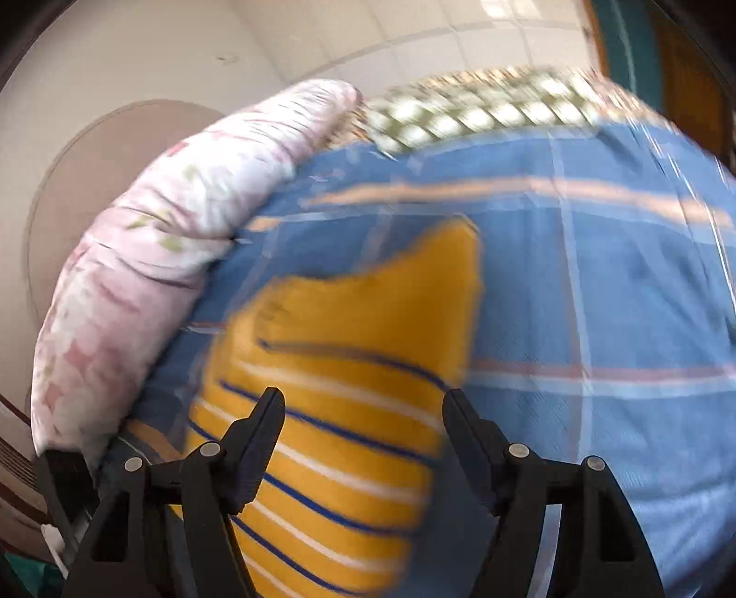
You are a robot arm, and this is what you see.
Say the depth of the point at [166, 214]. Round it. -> Around 0.34 m
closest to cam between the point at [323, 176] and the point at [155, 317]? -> The point at [155, 317]
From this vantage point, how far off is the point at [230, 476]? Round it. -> Around 0.06 m
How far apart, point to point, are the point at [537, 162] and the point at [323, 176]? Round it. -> Around 0.36 m
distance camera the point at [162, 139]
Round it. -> Around 0.96 m
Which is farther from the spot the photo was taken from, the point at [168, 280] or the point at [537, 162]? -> The point at [168, 280]
